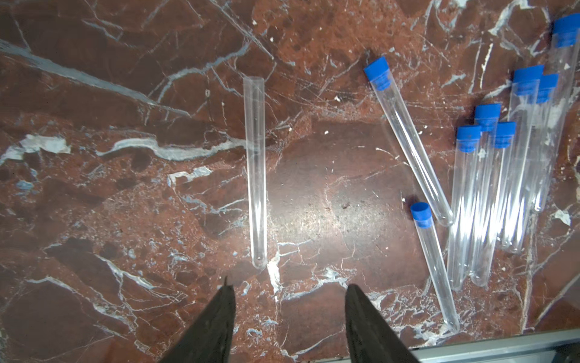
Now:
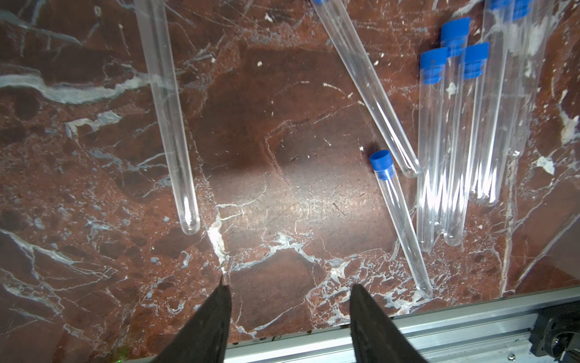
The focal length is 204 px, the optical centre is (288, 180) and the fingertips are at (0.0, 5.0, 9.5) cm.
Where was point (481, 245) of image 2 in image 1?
[504, 285]
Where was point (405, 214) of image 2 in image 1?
[438, 256]
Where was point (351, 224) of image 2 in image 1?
[389, 263]
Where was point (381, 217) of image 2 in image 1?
[416, 257]
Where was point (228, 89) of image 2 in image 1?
[299, 151]
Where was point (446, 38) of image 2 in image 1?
[480, 117]
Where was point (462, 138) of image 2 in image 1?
[490, 193]
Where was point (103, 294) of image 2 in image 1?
[172, 315]
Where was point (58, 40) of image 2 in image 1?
[174, 113]
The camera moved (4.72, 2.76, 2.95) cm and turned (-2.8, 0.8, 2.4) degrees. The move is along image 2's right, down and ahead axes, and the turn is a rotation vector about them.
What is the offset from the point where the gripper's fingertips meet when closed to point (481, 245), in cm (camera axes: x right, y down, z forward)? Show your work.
In image 1: (504, 285)
Lens distortion: small, but non-square pixels can throw off triangulation
Estimated depth: about 21.3 cm
Right of the camera: about 20.2 cm
Down from the camera: about 6.4 cm
Offset = (right, down, depth) - fingertips = (20.2, 6.4, 21.3) - (0.0, 5.0, 9.5) = (20.2, 1.4, 11.8) cm
Would closing now pinch that exact spot? no
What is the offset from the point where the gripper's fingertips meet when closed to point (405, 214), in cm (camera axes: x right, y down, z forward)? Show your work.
In image 1: (438, 256)
Lens distortion: small
With the camera's turn undone = (438, 256) rotated by (2.8, -0.8, -2.4) degrees = (434, 238)
Shift in x = 434 - 405 = 29 px
Pixels from centre = 434 - 288 = 146 px
Depth = (focal length * move right - pixels from centre * move ahead) / shift = (204 * 4.72 - 146 * 2.95) / 29 = (962.88 - 430.7) / 29 = 532.18 / 29 = 18.4 cm
Right of the camera: about 10.6 cm
Down from the camera: about 2.8 cm
Offset = (right, down, depth) - fingertips = (10.6, 2.8, 18.4) - (0.0, 5.0, 9.5) = (10.6, -2.2, 8.9) cm
Would closing now pinch that exact spot? no
